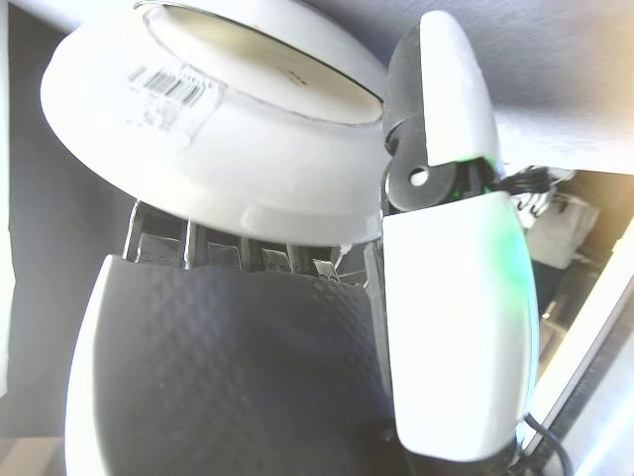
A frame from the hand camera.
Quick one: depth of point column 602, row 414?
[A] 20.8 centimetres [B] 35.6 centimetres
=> B
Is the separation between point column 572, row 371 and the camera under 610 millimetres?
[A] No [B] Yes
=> B
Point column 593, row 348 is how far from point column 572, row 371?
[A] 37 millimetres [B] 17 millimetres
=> A
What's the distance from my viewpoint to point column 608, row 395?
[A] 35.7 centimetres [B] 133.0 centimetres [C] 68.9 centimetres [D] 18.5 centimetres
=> A
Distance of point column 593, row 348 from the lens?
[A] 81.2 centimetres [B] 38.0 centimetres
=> B
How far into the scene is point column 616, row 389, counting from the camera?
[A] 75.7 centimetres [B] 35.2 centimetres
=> B
